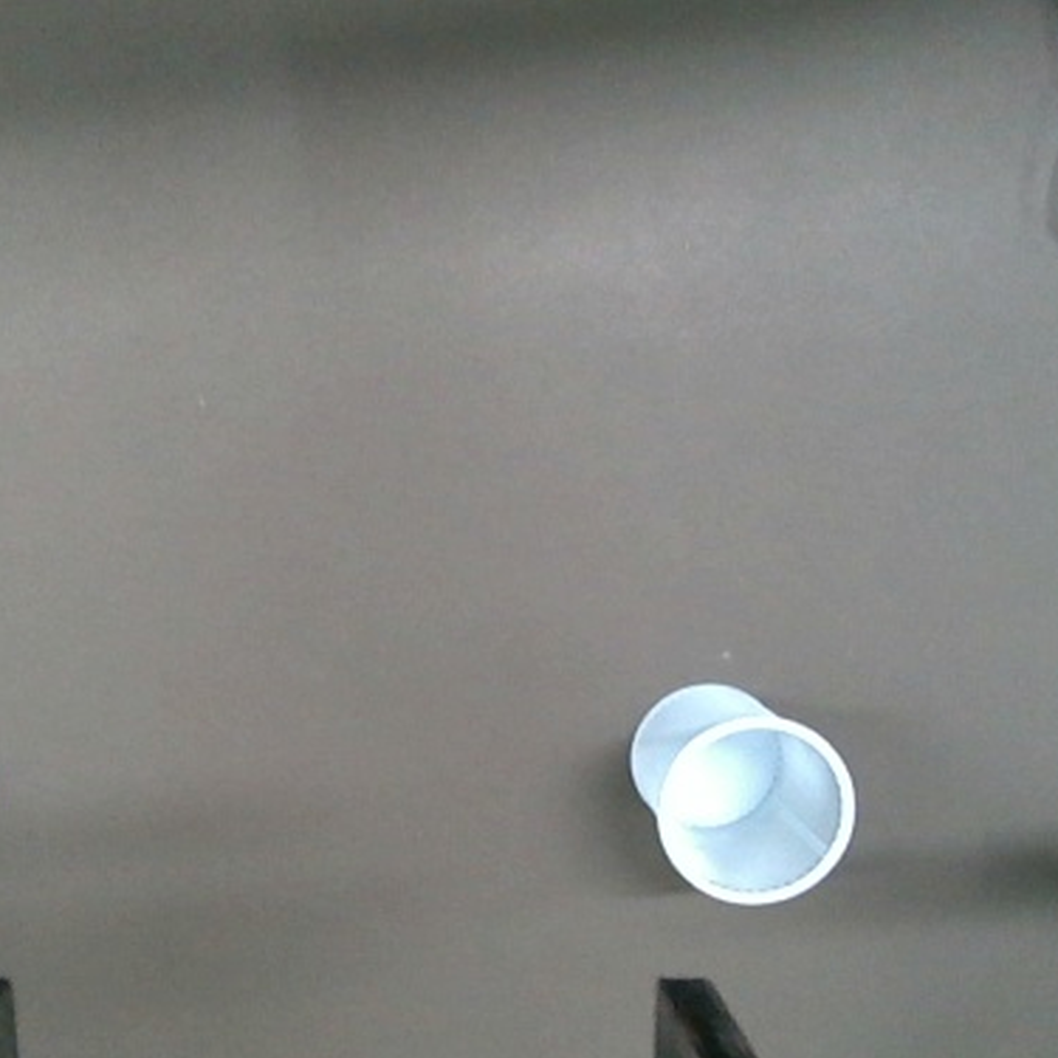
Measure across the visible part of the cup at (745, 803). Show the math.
Physical span ≈ 12.3 cm
Edge pixels: (634, 739), (839, 858)
Span in pixels = √((839 - 634)² + (858 - 739)²) = 237 px
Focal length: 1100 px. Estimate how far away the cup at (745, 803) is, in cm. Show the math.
Distance = focal length × physical span / span in pixels = 1100 × 12.3 / 237 = 57.1 cm
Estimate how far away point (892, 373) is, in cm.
55.8
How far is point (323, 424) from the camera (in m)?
0.575
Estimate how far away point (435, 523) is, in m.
0.581
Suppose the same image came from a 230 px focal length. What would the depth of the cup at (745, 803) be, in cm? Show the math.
Distance = focal length × physical span / span in pixels = 230 × 12.3 / 237 = 11.9 cm
